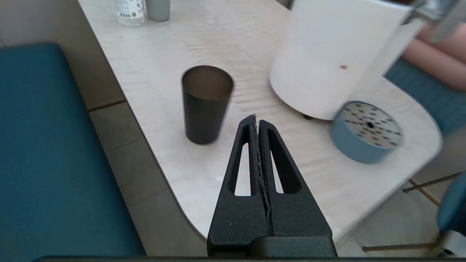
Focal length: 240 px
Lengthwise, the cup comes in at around 133 mm.
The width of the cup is 67 mm.
